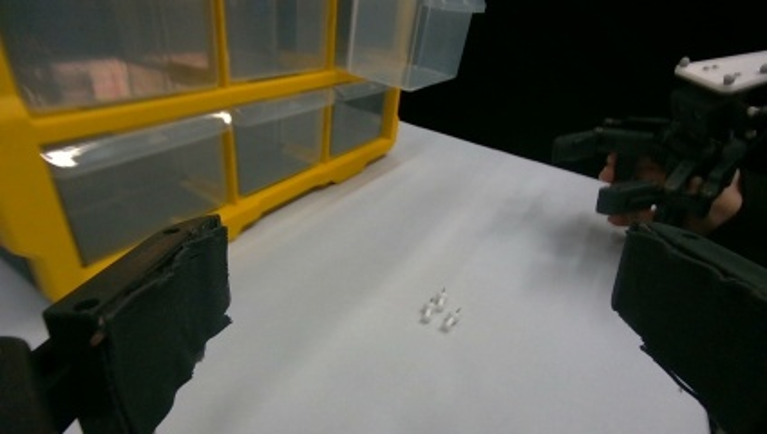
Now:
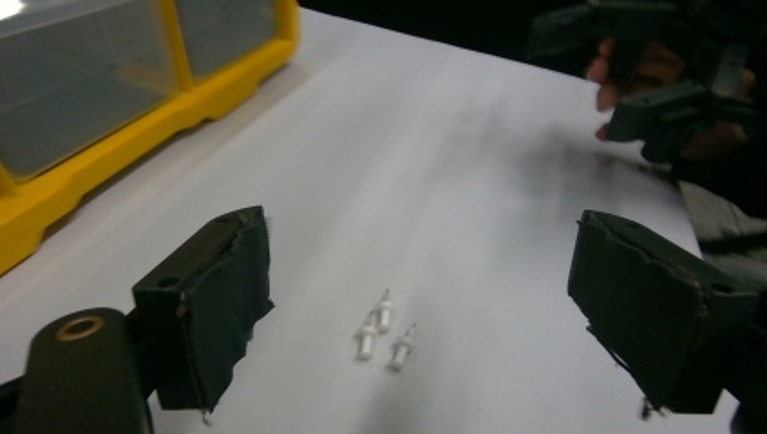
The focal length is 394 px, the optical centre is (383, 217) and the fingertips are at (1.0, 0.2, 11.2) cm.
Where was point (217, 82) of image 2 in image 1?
[342, 160]
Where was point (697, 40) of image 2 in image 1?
[666, 157]
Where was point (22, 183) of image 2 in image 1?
[241, 198]
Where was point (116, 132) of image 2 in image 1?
[284, 180]
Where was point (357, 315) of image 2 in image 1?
[423, 299]
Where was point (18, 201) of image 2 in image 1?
[238, 207]
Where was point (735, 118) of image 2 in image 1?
[681, 204]
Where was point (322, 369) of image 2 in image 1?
[398, 322]
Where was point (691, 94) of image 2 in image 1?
[648, 186]
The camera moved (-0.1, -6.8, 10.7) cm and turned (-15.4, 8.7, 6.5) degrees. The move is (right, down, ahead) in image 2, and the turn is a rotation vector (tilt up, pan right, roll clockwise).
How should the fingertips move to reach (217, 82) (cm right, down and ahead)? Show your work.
In image 1: (342, 160)
Lens distortion: small
Without the rotation = (342, 160) rotated by (15.4, -8.7, -6.5) degrees = (261, 50)
Disparity in x = 261 - 217 = 44 px
Pixels from centre = 261 - 383 = -122 px
Depth = (focal length · move right - pixels from centre · move ahead) / disparity = (394 · (-0.1) - (-122) · 10.7) / 44 = (-39.4 - (-1305.4)) / 44 = 1266 / 44 = 28.8 cm
Right of the camera ≈ -12.3 cm
Down from the camera ≈ -10.0 cm
From the fingertips = (right, down, depth) - fingertips = (-12.3, -10.0, 28.8) - (1.0, 0.2, 11.2) = (-13.3, -10.2, 17.6) cm
If I closed now, would that point be between the fingertips? no
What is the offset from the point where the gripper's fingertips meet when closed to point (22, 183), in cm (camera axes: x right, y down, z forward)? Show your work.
In image 1: (241, 198)
Lens distortion: small
Without the rotation = (241, 198) rotated by (15.4, -8.7, -6.5) degrees = (152, 105)
Disparity in x = 152 - 22 = 130 px
Pixels from centre = 152 - 383 = -231 px
Depth = (focal length · move right - pixels from centre · move ahead) / disparity = (394 · (-0.1) - (-231) · 10.7) / 130 = (-39.4 - (-2471.7)) / 130 = 2432.3 / 130 = 18.7 cm
Right of the camera ≈ -17.3 cm
Down from the camera ≈ -1.6 cm
From the fingertips = (right, down, depth) - fingertips = (-17.3, -1.6, 18.7) - (1.0, 0.2, 11.2) = (-18.3, -1.8, 7.5) cm
If I closed now, would that point be between the fingertips? no
